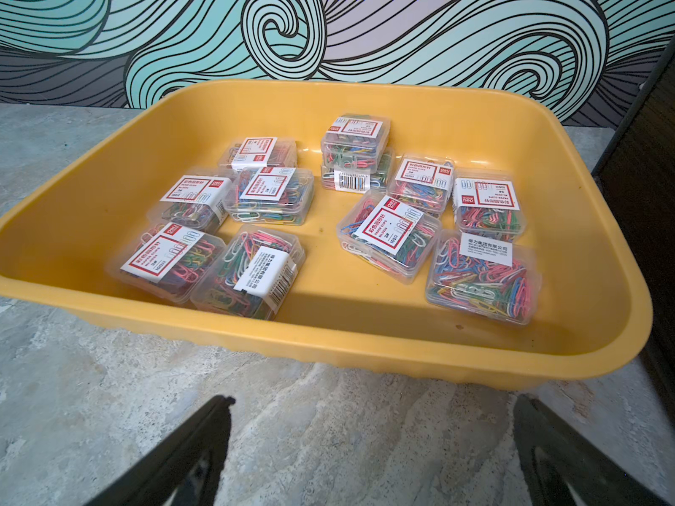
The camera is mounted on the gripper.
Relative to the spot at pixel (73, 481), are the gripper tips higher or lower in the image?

Higher.

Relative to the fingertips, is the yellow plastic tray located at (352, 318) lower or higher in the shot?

Higher.

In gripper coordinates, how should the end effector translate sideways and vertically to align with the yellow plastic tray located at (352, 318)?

1.1 cm to the left / 4.5 cm down.

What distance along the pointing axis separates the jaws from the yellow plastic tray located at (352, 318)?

Approx. 10.0 cm.

